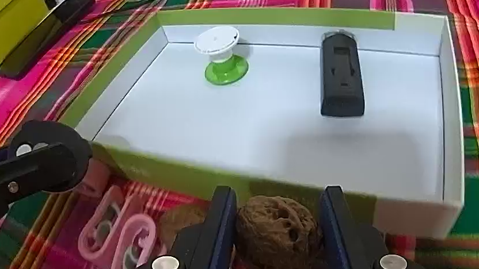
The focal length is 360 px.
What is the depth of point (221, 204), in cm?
10.5
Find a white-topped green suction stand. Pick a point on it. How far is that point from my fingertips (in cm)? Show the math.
Where the fingertips would meet: at (277, 205), depth: about 12.9 cm
White-topped green suction stand: at (217, 42), depth: about 24.2 cm
Forward = object depth - fingertip depth = 24.2 - 12.9 = 11.3 cm
Right of the fingertips: about -4.0 cm
Down from the fingertips: about -8.2 cm
Total distance = sqrt(forward^2 + right^2 + down^2) = sqrt(11.3^2 + (-4.0)^2 + (-8.2)^2) = 14.5 cm
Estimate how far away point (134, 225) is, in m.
0.168
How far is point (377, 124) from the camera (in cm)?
20.7
